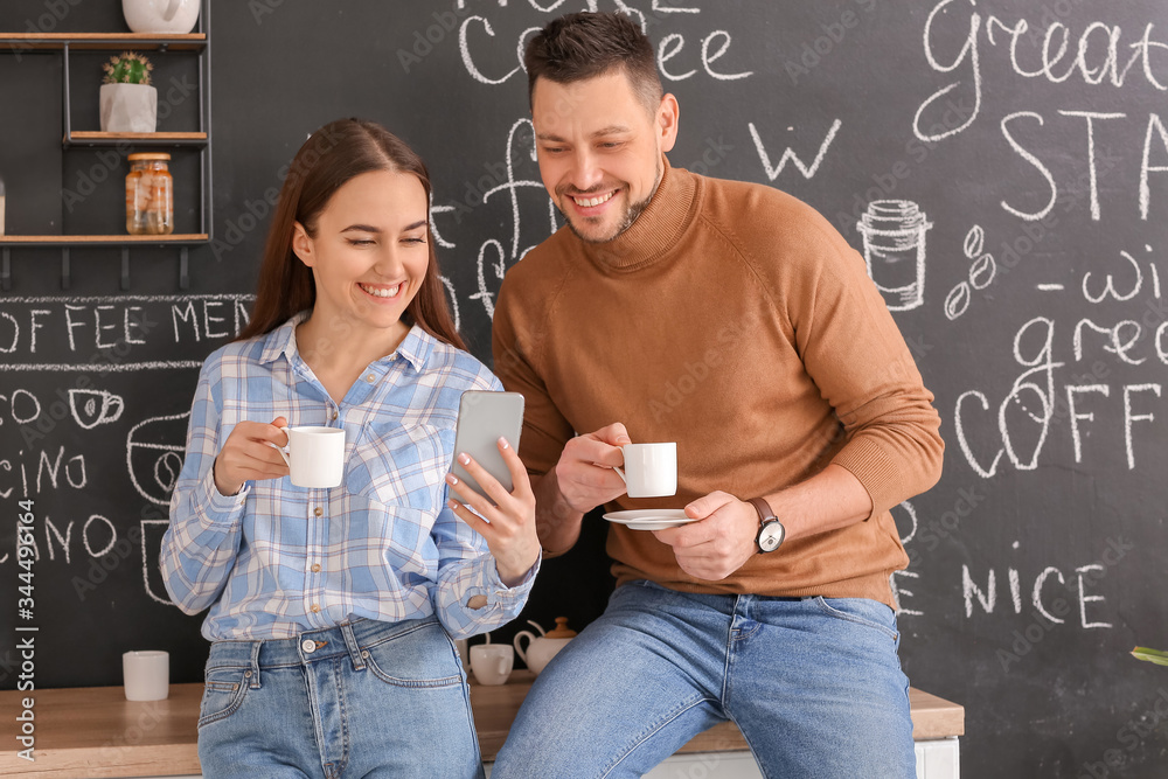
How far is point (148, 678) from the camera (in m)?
2.064
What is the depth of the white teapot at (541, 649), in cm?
215.8
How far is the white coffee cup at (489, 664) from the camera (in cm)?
214.6
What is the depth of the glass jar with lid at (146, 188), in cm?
210.2
